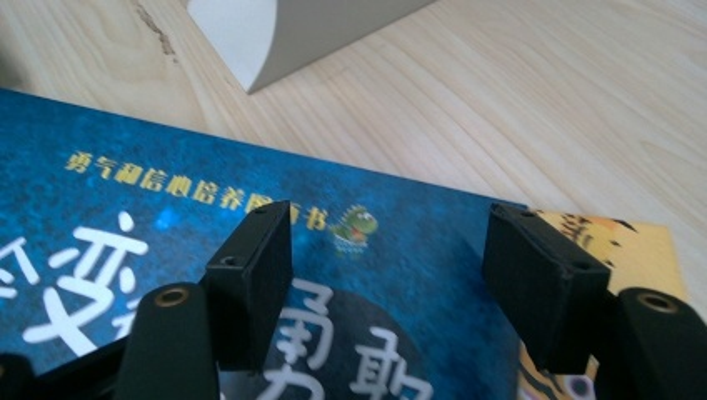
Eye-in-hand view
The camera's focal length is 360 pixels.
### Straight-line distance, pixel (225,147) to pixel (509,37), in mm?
about 168 mm

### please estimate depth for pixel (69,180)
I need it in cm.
about 11.9 cm

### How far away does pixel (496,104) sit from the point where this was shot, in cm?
about 18.2 cm

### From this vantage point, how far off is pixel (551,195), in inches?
about 6.3 in

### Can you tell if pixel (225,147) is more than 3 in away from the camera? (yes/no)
yes

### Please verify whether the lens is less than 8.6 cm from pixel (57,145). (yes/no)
no

